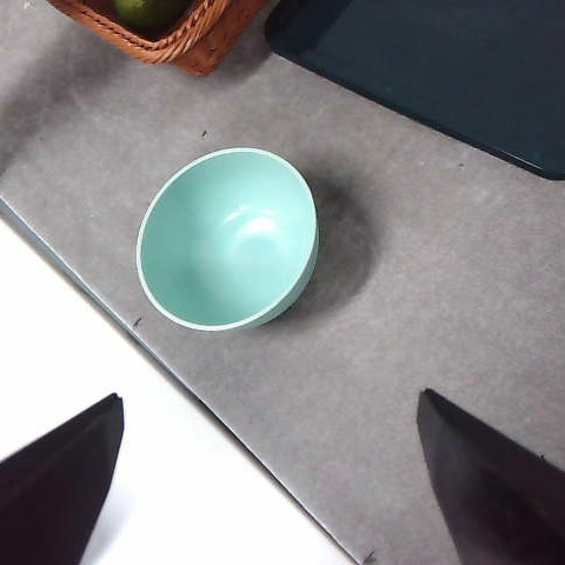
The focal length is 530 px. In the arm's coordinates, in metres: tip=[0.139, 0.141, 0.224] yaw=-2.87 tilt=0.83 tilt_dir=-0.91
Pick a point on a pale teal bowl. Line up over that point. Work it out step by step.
Pale teal bowl: pixel (228, 236)
Where the gripper would land: (408, 460)
Offset right in the picture ≈ -0.111 m
Offset up in the picture ≈ 0.154 m
Picture right, in the arm's axes = (cos(yaw), sin(yaw)) = (cos(-2.87), sin(-2.87)) = (-0.963, -0.268)
Picture up, in the arm's axes = (-sin(yaw), cos(yaw)) = (0.268, -0.963)
Move = offset right * picture right + offset up * picture up = -0.111 * (-0.963, -0.268) + 0.154 * (0.268, -0.963) = (0.148, -0.119) m
Goal = tip + move = (0.139, 0.141) + (0.148, -0.119) = (0.287, 0.022) m
Distance to move = sqrt(0.148^2 + (-0.119)^2) = 0.190 m
Lined up to begin with (within 0.02 m)? 0.190 >= 0.02, so no
